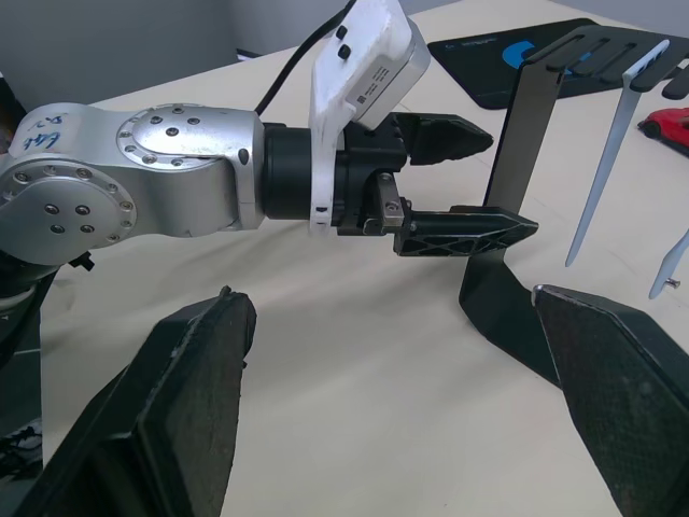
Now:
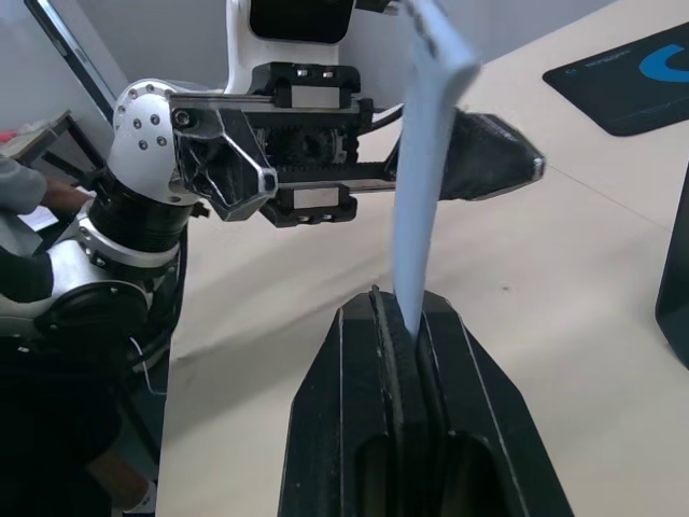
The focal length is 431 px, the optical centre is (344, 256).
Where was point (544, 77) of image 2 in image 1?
[428, 46]
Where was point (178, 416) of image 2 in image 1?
[60, 335]
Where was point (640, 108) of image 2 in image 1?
[501, 88]
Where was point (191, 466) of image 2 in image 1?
[82, 382]
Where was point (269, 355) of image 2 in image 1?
[166, 276]
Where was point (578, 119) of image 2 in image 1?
[454, 89]
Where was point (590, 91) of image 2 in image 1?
[465, 66]
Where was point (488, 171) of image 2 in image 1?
moved
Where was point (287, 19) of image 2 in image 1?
out of view
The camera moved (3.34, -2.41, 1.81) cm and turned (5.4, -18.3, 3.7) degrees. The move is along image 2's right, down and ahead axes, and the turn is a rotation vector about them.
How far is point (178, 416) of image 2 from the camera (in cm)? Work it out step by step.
Match in image 1: (60, 335)
Lens distortion: small
With the camera's turn undone = (60, 335) rotated by (-5.4, 18.3, -3.7) degrees = (230, 376)
Disparity in x = 230 - 178 = 52 px
Pixels from centre = 230 - 344 = -114 px
Depth = (focal length * move right - pixels from centre * move ahead) / disparity = (431 * 3.34 - (-114) * 1.81) / 52 = (1439.54 - (-206.34)) / 52 = 1645.88 / 52 = 31.7 cm
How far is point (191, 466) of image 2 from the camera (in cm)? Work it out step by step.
Match in image 1: (82, 382)
Lens distortion: small
With the camera's turn undone = (82, 382) rotated by (-5.4, 18.3, -3.7) degrees = (248, 420)
Disparity in x = 248 - 191 = 57 px
Pixels from centre = 248 - 344 = -96 px
Depth = (focal length * move right - pixels from centre * move ahead) / disparity = (431 * 3.34 - (-96) * 1.81) / 57 = (1439.54 - (-173.76)) / 57 = 1613.3 / 57 = 28.3 cm
